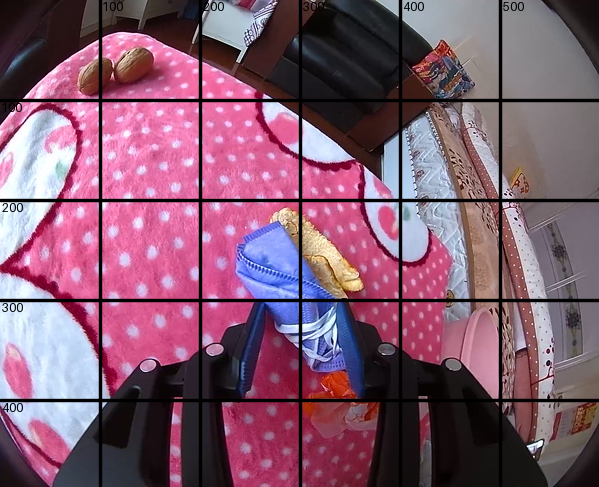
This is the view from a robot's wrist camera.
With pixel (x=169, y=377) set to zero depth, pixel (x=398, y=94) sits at 81.3 cm.
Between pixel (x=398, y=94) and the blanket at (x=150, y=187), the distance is 118.8 cm.
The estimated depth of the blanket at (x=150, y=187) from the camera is 11.5 cm.
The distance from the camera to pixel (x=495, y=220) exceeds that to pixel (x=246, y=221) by 48.3 cm.
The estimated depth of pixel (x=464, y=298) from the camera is 43.1 cm.
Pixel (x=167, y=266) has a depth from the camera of 10.9 cm.
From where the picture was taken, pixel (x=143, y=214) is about 10.9 cm away.
